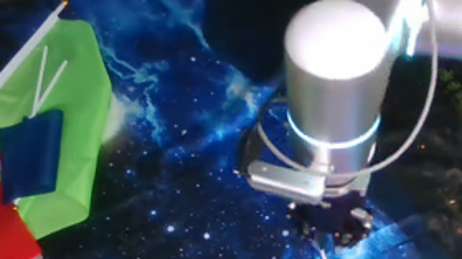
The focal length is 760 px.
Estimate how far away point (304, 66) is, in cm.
69.1
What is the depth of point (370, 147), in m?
0.82
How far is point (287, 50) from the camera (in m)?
0.70
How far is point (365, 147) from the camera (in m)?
0.81
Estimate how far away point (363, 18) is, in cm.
66.9
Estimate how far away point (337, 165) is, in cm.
81.4
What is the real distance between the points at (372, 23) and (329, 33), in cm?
4.0
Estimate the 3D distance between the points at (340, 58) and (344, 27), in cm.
2.7
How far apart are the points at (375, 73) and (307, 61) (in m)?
0.07
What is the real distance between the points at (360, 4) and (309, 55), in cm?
6.5
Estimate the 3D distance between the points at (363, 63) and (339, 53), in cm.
2.8
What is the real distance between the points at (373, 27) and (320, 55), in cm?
5.3
